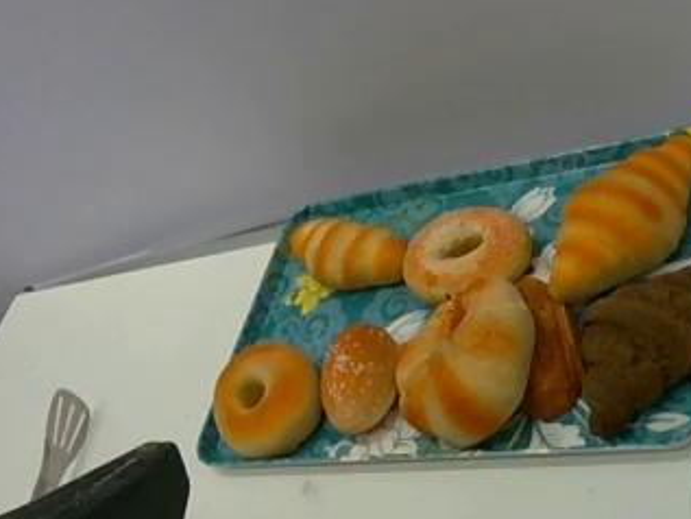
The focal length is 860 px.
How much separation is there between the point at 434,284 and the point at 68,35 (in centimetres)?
36.4

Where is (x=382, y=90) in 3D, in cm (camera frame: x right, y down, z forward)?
(3.0, -13.0, 68.5)

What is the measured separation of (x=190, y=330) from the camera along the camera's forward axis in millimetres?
780

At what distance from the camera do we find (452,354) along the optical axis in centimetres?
51.1

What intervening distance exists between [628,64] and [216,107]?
1.102 ft

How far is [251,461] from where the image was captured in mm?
622

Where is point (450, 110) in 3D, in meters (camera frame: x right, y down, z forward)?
(0.083, -0.116, 0.681)

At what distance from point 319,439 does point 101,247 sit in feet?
1.384

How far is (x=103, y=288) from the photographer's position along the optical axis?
909mm

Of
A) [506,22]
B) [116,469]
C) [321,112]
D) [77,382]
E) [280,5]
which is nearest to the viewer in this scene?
[116,469]

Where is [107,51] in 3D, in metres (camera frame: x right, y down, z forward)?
(-0.189, -0.165, 0.730)

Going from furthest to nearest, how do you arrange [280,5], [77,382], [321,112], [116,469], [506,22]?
[77,382] → [321,112] → [280,5] → [506,22] → [116,469]

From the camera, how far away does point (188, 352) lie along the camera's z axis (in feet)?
2.490

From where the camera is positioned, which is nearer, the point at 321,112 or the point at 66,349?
the point at 321,112

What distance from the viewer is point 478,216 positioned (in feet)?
2.049

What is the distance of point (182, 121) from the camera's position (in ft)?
2.512

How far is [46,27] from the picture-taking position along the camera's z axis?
2.387 ft

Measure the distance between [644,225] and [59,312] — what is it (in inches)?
24.69

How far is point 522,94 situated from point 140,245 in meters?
0.440

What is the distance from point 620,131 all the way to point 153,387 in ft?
1.441

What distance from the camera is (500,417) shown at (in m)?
0.498

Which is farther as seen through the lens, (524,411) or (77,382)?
(77,382)

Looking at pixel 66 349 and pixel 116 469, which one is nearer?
pixel 116 469
